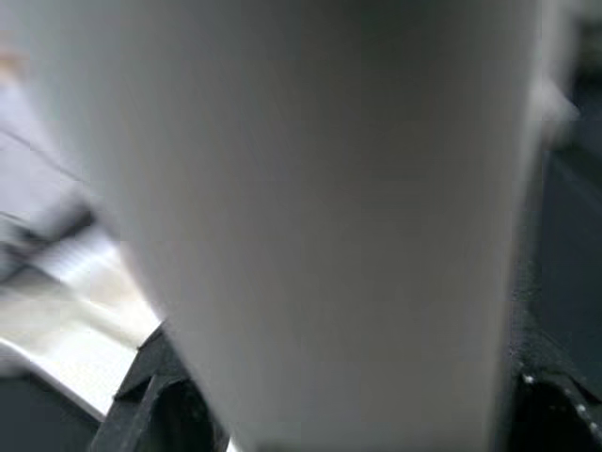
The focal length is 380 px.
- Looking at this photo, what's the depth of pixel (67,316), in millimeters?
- 274 mm.
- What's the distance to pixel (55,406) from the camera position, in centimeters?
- 22.3 cm.
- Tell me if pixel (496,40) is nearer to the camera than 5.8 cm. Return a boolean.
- True
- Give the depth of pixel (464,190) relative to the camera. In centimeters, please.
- 4.6 cm.
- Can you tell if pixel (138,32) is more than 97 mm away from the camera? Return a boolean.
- False
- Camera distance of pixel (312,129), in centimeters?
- 4.3 cm.
